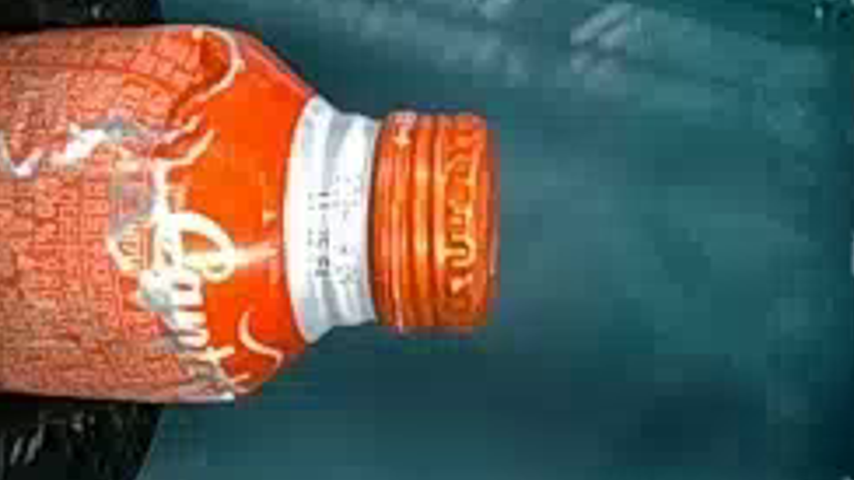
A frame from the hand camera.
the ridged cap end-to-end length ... 4.1 cm
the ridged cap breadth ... 2.3 cm
